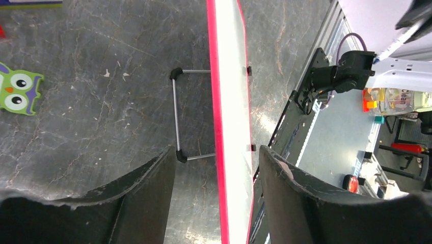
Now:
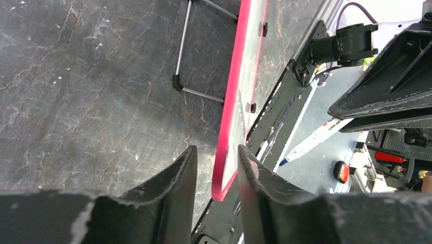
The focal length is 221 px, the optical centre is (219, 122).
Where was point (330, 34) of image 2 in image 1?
[329, 58]
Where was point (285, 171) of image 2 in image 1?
hidden
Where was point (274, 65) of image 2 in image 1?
[277, 101]
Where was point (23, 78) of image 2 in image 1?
[74, 165]
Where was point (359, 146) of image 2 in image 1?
[367, 156]
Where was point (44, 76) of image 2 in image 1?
[88, 160]
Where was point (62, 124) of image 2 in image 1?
hidden
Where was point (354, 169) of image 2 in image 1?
[364, 180]
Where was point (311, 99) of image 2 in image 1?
[314, 123]
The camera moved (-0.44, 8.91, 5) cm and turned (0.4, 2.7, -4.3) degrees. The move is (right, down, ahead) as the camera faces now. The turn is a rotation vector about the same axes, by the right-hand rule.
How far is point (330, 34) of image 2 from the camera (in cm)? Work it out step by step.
In image 1: (329, 58)
Lens distortion: small
With the camera's turn undone = (329, 58) rotated by (-0.4, -2.7, 4.3) degrees = (320, 69)
Disparity in y = 69 - 34 = 35 px
Pixels from centre = 69 - 122 = -53 px
Depth = (focal length * move down - pixels from centre * move ahead) / disparity = (221 * 8.91 - (-53) * 5) / 35 = (1969.11 - (-265)) / 35 = 2234.11 / 35 = 63.8 cm
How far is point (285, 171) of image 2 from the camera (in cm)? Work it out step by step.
In image 1: hidden, so can't triangulate
Depth: about 53.5 cm
